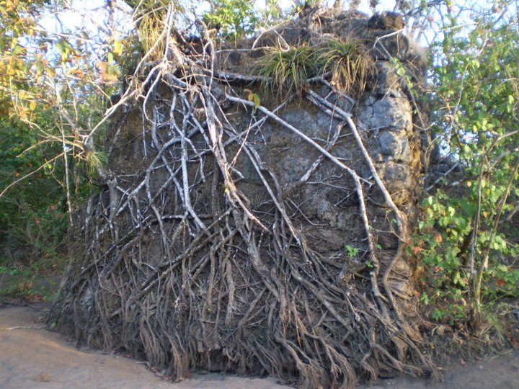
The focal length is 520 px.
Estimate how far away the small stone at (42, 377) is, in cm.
483.6
